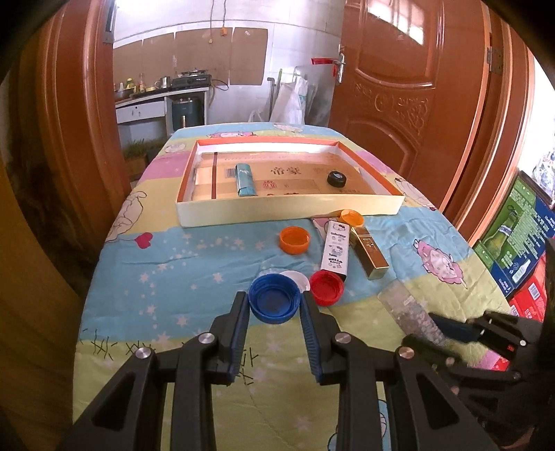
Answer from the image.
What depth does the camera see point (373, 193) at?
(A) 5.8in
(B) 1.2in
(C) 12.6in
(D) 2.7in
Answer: C
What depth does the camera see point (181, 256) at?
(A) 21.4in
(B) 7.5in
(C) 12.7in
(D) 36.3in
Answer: B
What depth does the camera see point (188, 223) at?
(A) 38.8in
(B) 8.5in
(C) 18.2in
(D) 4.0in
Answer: B
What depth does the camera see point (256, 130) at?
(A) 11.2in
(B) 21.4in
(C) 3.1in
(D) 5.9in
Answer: B
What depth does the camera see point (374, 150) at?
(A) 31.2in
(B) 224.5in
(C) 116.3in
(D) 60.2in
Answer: A
